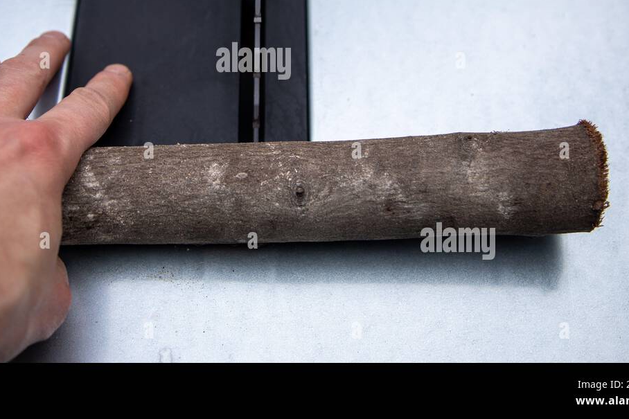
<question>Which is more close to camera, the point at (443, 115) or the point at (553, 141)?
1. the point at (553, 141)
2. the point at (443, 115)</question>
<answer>1</answer>
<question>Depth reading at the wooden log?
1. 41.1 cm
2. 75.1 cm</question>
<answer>1</answer>
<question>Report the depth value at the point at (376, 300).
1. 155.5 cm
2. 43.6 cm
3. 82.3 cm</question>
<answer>2</answer>
